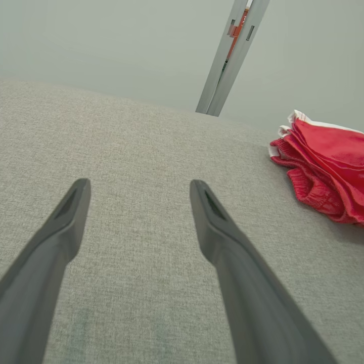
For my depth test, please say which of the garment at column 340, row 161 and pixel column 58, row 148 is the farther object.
The garment at column 340, row 161 is deeper.
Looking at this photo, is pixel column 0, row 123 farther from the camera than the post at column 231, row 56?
No.
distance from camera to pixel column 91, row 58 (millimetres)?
Approximately 635 millimeters.
